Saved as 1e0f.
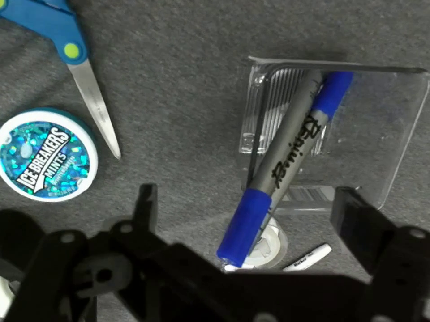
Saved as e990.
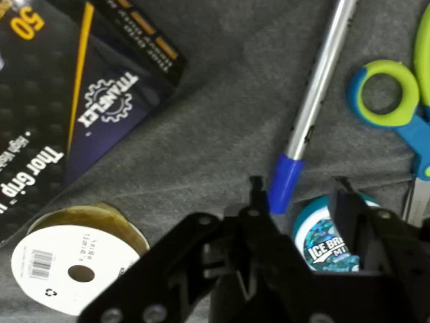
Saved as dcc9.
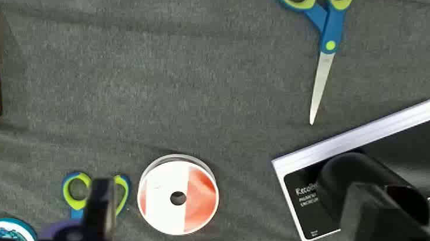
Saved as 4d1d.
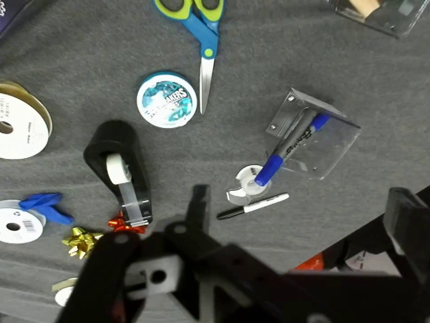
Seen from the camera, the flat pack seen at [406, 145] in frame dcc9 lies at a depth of 0.538 m.
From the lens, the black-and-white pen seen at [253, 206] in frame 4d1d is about 0.603 m away.
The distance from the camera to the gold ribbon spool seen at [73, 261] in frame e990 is 0.264 m.
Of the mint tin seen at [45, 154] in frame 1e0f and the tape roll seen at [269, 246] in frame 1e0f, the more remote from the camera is the tape roll.
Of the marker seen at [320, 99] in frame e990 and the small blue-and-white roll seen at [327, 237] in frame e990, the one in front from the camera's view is the marker.
